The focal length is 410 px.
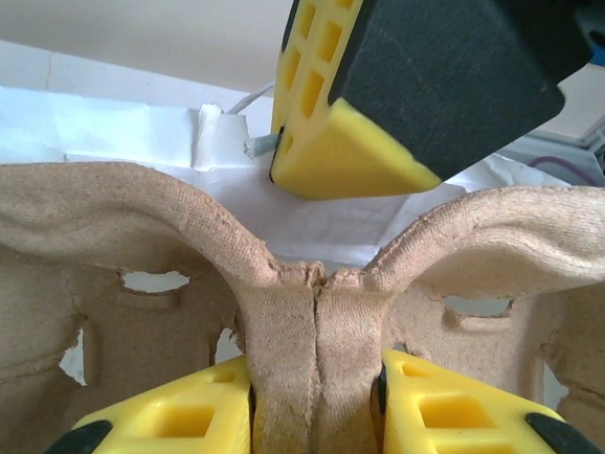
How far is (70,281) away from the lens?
11.0 centimetres

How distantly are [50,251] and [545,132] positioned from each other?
2.341ft

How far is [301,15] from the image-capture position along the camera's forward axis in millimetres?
114

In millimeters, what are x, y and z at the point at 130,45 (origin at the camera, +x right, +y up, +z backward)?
(-227, 239, -540)

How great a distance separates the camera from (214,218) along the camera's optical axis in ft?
0.24

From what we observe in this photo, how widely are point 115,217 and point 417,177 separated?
0.213 ft

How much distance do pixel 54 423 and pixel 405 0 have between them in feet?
0.45

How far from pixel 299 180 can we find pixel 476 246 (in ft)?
0.16

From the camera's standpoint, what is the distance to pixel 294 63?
115mm

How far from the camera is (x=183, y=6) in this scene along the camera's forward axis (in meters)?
0.49

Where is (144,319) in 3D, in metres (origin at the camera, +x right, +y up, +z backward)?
(-0.042, -0.025, -0.110)

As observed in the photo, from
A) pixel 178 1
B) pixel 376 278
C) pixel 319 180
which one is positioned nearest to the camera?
pixel 376 278

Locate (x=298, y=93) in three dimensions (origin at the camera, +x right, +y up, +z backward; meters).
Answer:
(-0.001, 0.034, -0.104)

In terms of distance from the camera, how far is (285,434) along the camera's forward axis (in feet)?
0.23

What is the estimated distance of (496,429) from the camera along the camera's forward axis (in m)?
0.06

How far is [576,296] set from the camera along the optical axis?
115 millimetres

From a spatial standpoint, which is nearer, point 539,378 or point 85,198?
point 85,198

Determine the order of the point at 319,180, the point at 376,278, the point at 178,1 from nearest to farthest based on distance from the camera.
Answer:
the point at 376,278, the point at 319,180, the point at 178,1

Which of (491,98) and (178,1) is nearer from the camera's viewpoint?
(491,98)

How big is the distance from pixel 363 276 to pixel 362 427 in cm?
2.6

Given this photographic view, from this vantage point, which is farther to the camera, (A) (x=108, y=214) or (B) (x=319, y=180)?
(B) (x=319, y=180)

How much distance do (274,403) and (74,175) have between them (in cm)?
5.3

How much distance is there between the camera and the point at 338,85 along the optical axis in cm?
8.1
